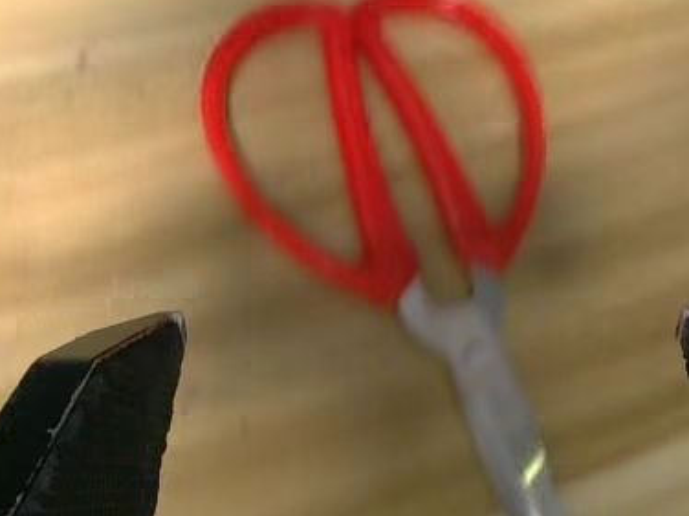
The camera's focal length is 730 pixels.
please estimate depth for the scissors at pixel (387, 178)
Its depth is about 20.2 cm.
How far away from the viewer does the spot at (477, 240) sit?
About 18.9 cm from the camera.
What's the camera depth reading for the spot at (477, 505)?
It's 17.8 cm away.
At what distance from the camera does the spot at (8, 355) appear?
Roughly 17.1 cm from the viewpoint.
